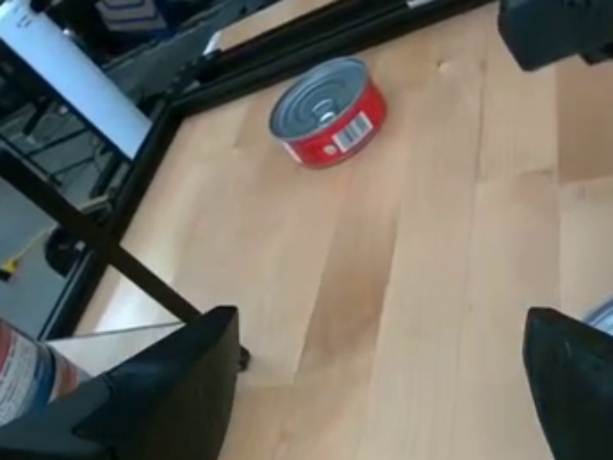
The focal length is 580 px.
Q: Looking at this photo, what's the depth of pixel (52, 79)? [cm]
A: 171.2 centimeters
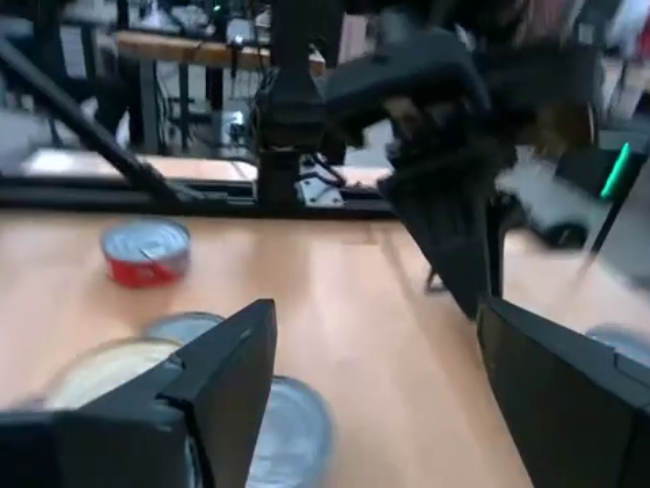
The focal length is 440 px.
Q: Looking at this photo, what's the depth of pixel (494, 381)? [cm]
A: 9.6 centimeters
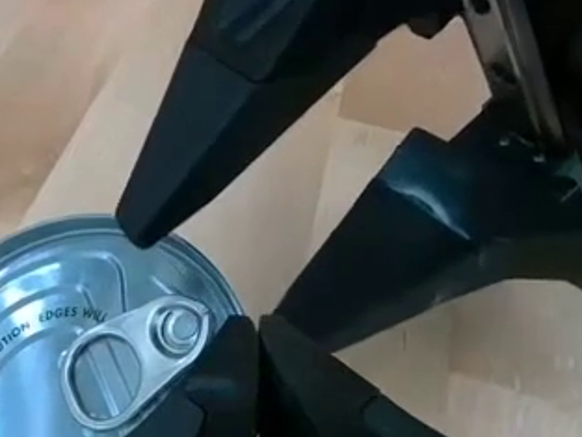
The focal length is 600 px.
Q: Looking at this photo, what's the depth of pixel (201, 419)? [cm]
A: 6.7 centimeters
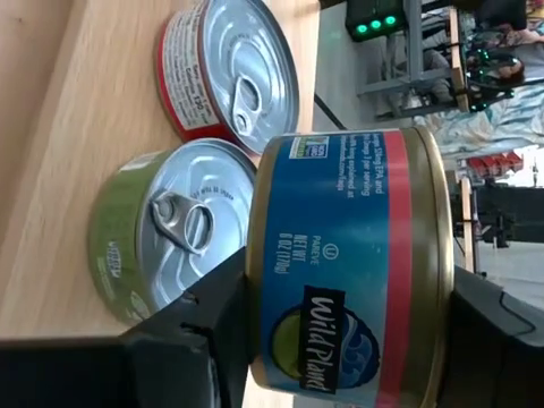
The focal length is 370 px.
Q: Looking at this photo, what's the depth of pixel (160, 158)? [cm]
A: 14.2 centimeters
